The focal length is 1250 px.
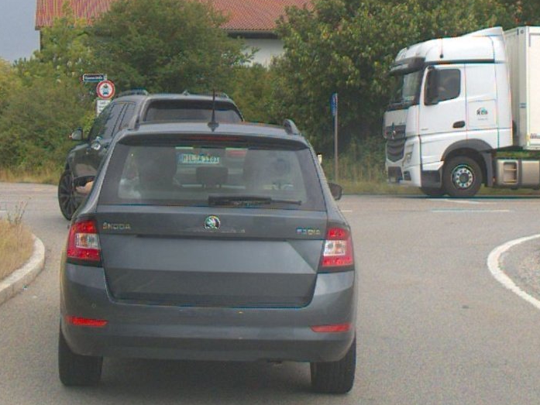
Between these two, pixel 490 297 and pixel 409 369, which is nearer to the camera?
pixel 409 369

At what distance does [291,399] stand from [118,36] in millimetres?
42935

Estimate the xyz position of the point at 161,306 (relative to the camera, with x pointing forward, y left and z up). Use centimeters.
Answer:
(625, 54, -49)

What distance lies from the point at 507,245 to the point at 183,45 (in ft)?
107

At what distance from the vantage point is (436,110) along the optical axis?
30180 millimetres

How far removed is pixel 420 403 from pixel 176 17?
136 feet

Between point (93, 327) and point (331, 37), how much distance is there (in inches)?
1391

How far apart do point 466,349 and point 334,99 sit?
1087 inches

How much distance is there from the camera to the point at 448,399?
23.2 ft

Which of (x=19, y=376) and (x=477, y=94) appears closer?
(x=19, y=376)

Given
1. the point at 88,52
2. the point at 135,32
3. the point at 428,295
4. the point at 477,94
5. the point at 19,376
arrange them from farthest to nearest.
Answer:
1. the point at 88,52
2. the point at 135,32
3. the point at 477,94
4. the point at 428,295
5. the point at 19,376

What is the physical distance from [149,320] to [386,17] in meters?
35.4

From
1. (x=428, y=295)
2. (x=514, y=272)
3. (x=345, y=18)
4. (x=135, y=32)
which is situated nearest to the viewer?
(x=428, y=295)

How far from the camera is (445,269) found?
1348cm

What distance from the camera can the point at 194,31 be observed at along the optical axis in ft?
155

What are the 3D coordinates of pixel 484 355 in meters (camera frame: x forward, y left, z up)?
(8.56, -1.44, -0.97)

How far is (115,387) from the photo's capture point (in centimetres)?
617

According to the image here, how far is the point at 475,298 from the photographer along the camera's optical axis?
1121 centimetres

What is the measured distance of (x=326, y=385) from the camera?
20.8 ft

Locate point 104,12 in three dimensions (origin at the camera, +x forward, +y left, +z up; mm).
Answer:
(59713, 7954, 8747)

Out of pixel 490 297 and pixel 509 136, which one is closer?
pixel 490 297

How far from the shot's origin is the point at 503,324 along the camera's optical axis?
32.3ft

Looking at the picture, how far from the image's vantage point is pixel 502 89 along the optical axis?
30.4 meters
